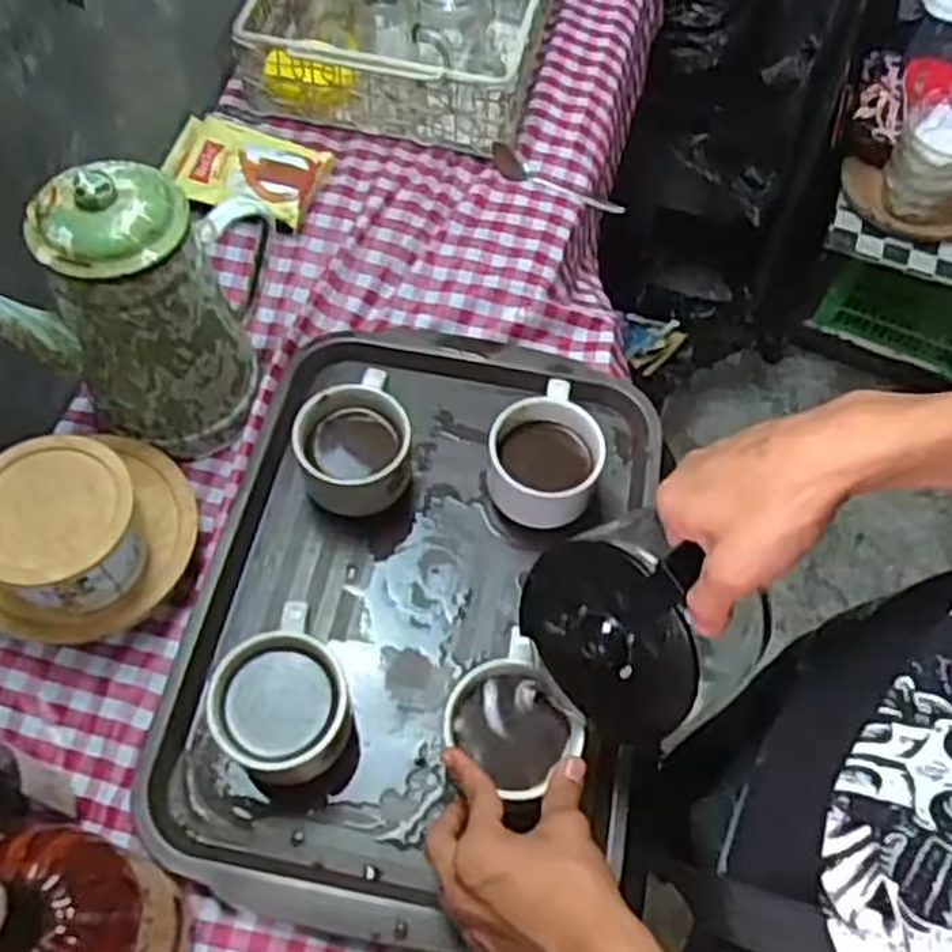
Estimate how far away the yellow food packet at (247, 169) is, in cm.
73.2
